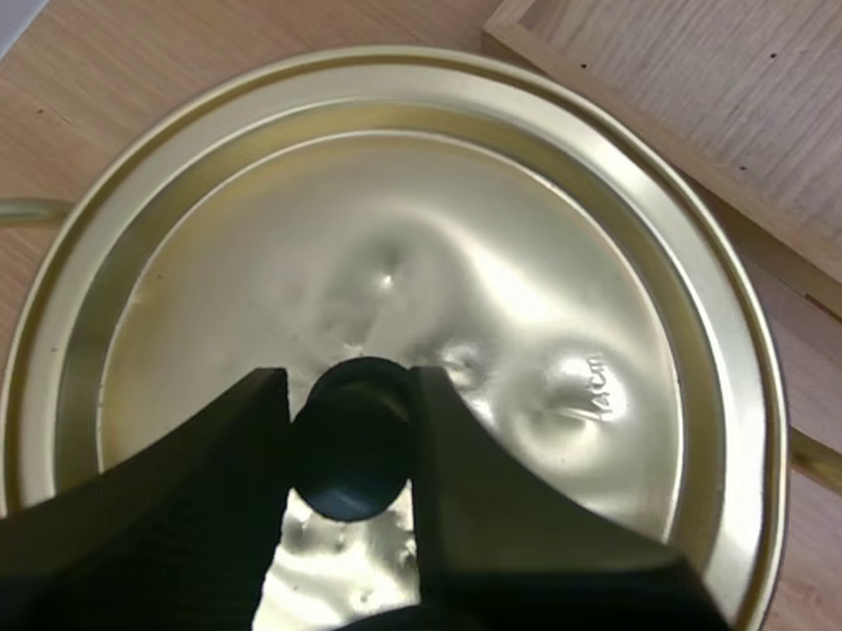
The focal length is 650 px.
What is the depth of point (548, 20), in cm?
21.3
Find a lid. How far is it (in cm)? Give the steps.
Location: (416, 206)
Opposite edges: (52, 250), (776, 370)
Apparent span = √((776 - 52)² + (370 - 250)²) = 734 px
Real span ≈ 16.2 cm
Distance from the camera = focal length · real span / apparent span = 650 · 16.2 / 734 = 14.3 cm
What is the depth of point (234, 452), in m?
0.093
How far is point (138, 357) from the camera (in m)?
0.153
